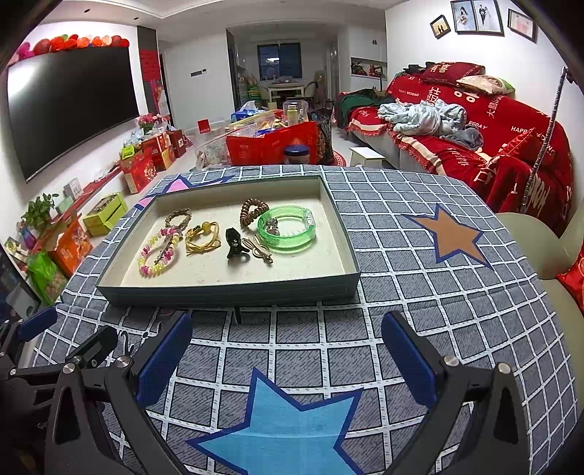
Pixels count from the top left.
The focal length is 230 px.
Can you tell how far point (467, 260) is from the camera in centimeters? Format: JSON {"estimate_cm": 22.9}
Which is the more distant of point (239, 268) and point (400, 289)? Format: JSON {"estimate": "point (239, 268)"}
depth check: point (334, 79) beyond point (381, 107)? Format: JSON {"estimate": true}
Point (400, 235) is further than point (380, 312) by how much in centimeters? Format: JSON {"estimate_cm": 8.1}
